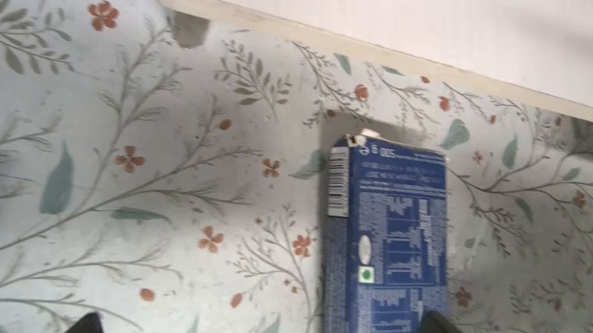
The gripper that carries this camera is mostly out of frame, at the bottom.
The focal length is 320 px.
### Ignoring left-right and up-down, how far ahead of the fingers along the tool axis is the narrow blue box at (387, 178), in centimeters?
Around 9.8 centimeters

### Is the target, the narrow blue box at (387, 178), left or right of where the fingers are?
Right

